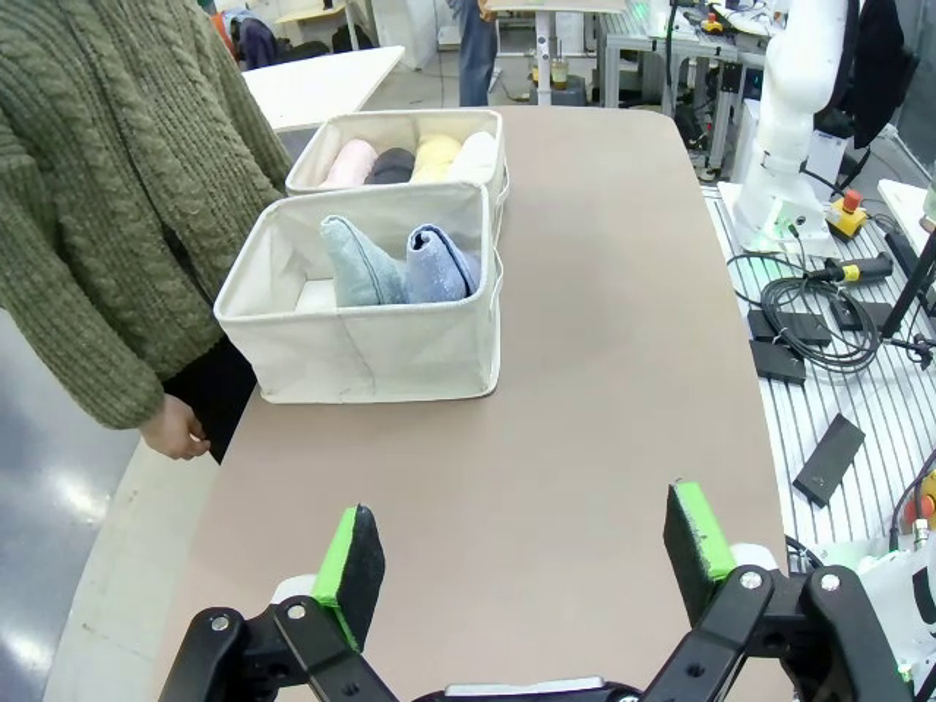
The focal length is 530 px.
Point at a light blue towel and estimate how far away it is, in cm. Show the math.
Location: (443, 274)
Edges: (443, 231), (443, 300)
Apparent size = 300 - 231 = 69 px
True size: about 6.5 cm
Depth = focal length * true size / apparent size = 530 * 6.5 / 69 = 49.9 cm
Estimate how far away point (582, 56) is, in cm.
251.1
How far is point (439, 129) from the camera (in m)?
0.787
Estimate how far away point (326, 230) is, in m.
0.477
